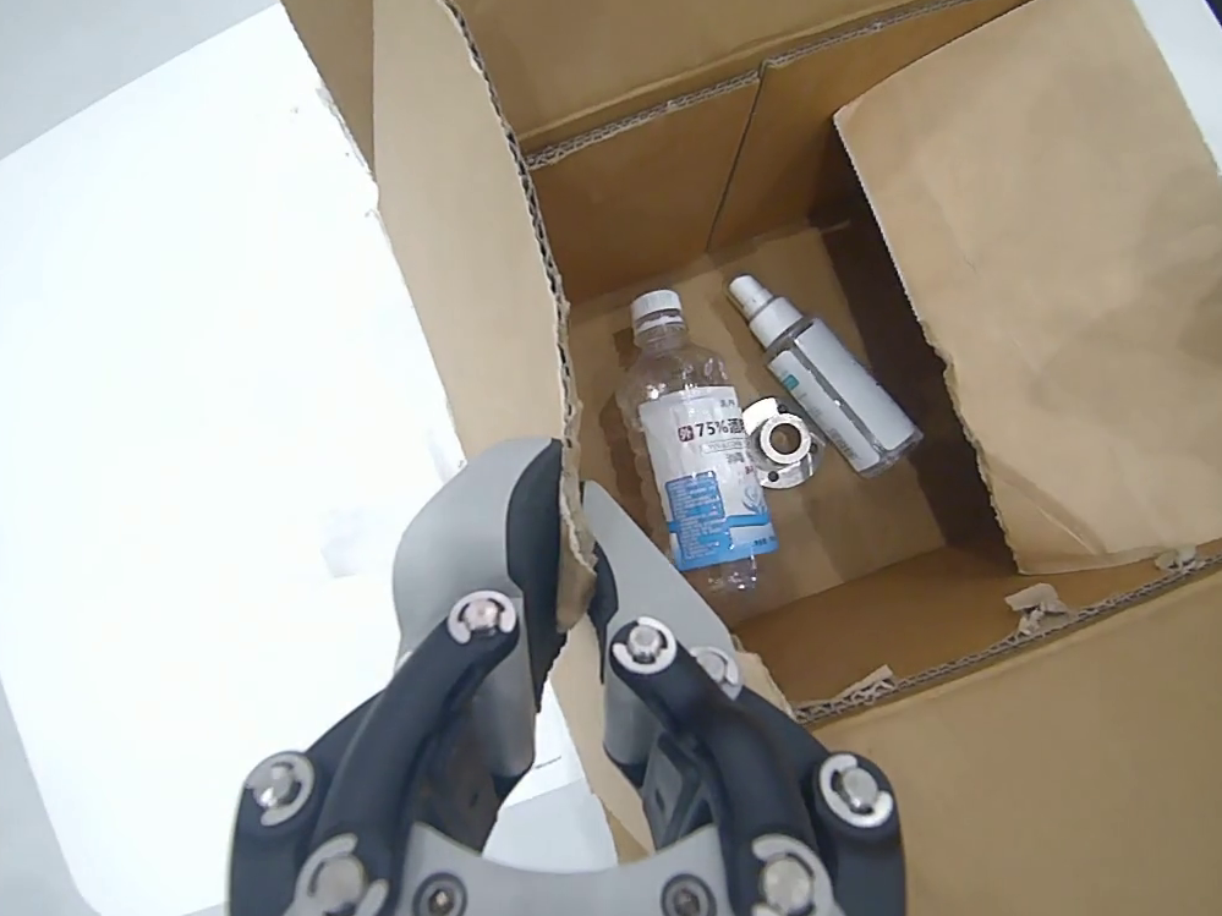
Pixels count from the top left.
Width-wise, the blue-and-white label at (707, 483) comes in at 52 millimeters.
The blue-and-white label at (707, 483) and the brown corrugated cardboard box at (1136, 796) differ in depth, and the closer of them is the brown corrugated cardboard box.
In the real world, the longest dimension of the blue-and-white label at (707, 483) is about 93 millimeters.
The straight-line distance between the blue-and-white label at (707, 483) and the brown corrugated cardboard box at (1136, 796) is 201 millimeters.
